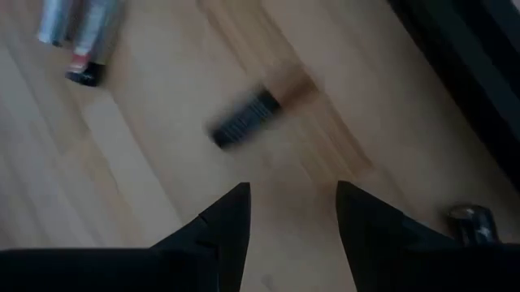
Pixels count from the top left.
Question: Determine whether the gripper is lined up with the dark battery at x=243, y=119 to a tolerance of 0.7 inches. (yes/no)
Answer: No

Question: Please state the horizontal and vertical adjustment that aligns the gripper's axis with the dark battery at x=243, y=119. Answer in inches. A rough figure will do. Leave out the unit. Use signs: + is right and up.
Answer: [-1, 1]

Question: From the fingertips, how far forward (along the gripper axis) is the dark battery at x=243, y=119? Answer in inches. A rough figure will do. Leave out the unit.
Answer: 1

